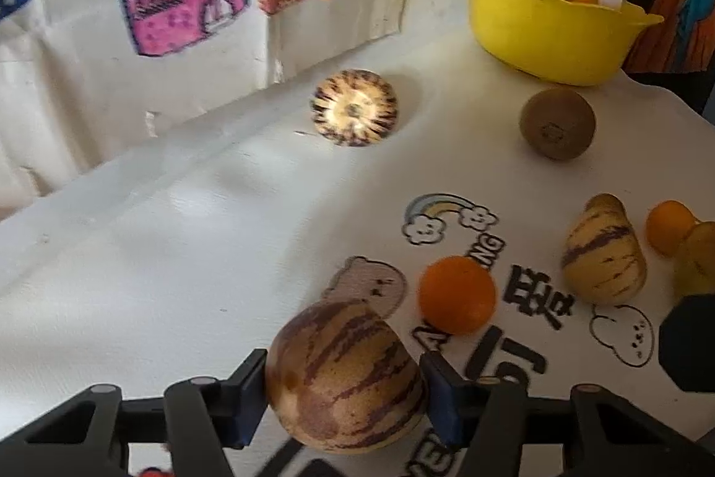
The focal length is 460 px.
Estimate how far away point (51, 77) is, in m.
0.156
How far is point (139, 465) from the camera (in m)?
0.139
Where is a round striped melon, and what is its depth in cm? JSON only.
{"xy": [354, 108], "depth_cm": 26.3}
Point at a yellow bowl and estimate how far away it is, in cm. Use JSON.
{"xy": [551, 35], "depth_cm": 34.4}
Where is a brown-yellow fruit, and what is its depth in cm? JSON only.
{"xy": [713, 256], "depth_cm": 18.0}
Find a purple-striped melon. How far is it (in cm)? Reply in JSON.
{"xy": [346, 375], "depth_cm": 12.0}
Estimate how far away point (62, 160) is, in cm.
16.7
